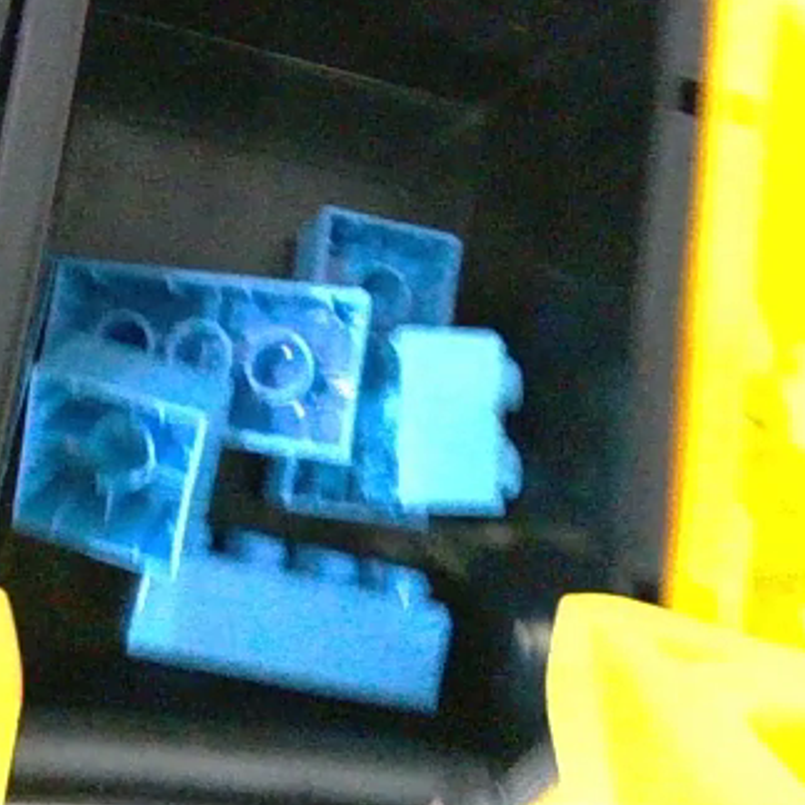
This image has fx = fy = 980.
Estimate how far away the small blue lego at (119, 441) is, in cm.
17.8
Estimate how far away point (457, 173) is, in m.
0.245
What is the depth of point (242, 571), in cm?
18.8
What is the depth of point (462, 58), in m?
0.227
